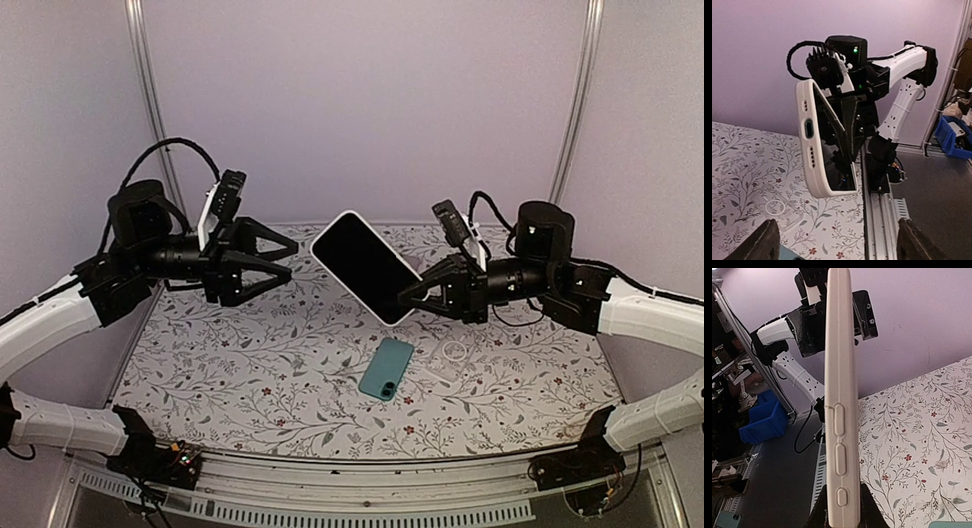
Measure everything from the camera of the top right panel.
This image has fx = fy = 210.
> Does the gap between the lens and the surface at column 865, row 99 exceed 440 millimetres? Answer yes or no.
no
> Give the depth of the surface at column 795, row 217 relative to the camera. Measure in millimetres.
Looks like 484 millimetres.
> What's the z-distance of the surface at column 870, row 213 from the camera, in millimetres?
The surface at column 870, row 213 sits about 537 millimetres away.
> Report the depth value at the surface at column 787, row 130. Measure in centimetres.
Depth: 86.6 centimetres.
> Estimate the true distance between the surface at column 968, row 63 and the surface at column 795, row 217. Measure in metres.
Straight line: 3.625 metres.
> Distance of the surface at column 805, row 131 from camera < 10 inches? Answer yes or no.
yes
